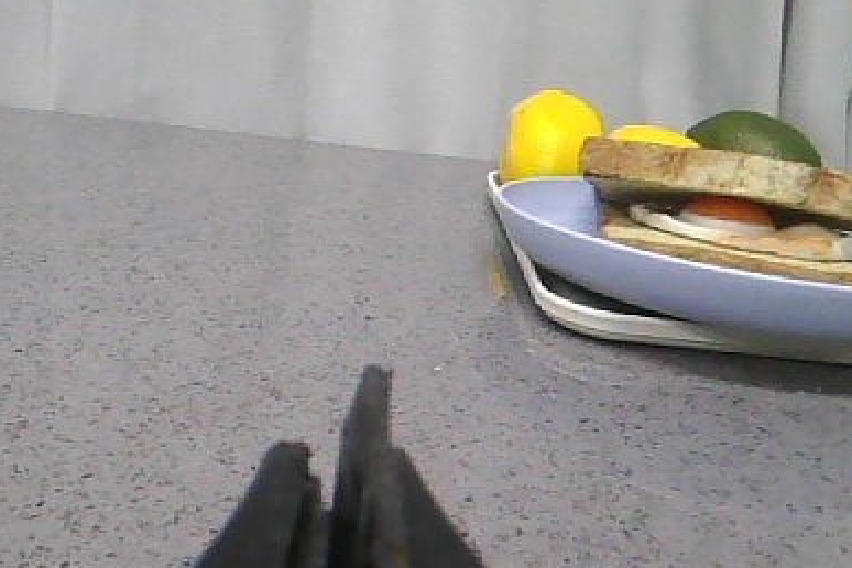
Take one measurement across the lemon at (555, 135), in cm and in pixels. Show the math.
True size ~ 5.0 cm
Edge pixels: (509, 135), (595, 135)
Apparent size = 595 - 509 = 86 px
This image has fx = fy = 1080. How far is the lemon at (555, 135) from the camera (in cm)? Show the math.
Depth = focal length * true size / apparent size = 1080 * 5.0 / 86 = 62.8 cm
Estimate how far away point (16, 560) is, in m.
0.276
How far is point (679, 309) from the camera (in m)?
0.436
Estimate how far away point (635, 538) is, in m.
0.315
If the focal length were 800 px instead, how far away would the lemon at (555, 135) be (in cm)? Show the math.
Depth = focal length * true size / apparent size = 800 * 5.0 / 86 = 46.5 cm
